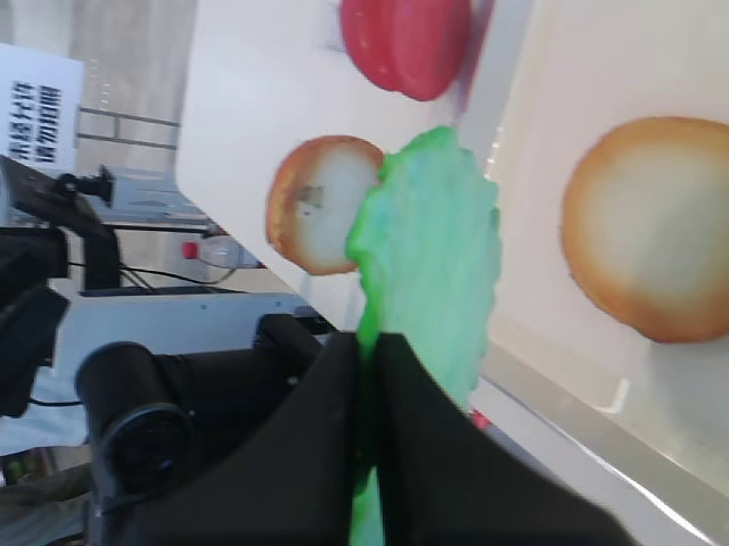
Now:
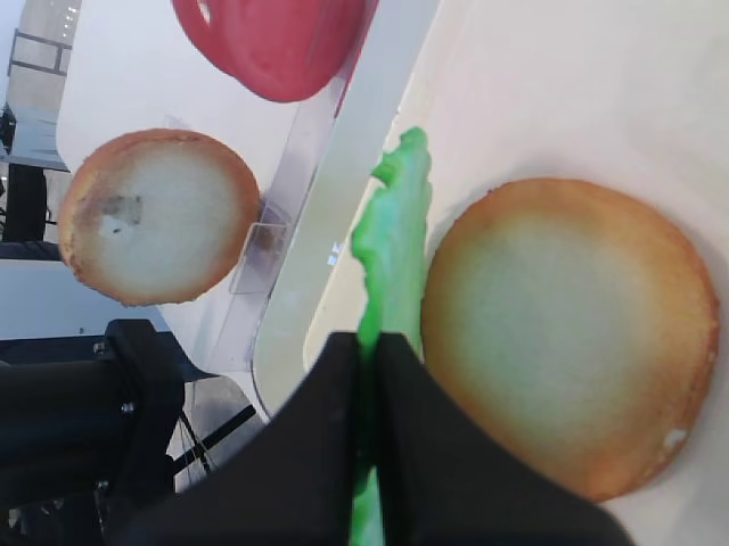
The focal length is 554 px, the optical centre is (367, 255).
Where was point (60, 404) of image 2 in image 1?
[238, 378]
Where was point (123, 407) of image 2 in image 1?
[289, 380]
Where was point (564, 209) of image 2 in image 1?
[666, 135]
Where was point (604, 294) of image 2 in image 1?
[705, 186]
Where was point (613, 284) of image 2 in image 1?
[711, 178]
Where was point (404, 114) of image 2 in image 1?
[518, 98]
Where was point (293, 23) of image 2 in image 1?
[432, 42]
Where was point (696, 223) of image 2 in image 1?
out of view
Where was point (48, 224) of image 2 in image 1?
[124, 274]
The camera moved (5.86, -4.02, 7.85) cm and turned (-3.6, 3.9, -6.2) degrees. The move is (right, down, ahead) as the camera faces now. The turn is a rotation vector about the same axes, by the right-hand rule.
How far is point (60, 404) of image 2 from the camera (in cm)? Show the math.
Same point in image 1: (238, 378)
Lens distortion: small
Corrected for the turn = (238, 378) rotated by (3.6, -3.9, 6.2) degrees = (188, 327)
Disparity in x = 188 - 60 = 128 px
Pixels from centre = 188 - 367 = -179 px
Depth = (focal length * move right - pixels from centre * move ahead) / disparity = (554 * 5.86 - (-179) * 7.85) / 128 = (3246.44 - (-1405.15)) / 128 = 4651.59 / 128 = 36.3 cm
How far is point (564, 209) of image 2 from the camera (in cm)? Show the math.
Same point in image 1: (666, 135)
Lens distortion: small
Corrected for the turn = (666, 135) rotated by (3.6, -3.9, 6.2) degrees = (635, 133)
Disparity in y = 133 - 209 = -76 px
Pixels from centre = 133 - 255 = -122 px
Depth = (focal length * move down - pixels from centre * move ahead) / disparity = (554 * (-4.02) - (-122) * 7.85) / (-76) = (-2227.08 - (-957.7)) / (-76) = -1269.38 / (-76) = 16.7 cm
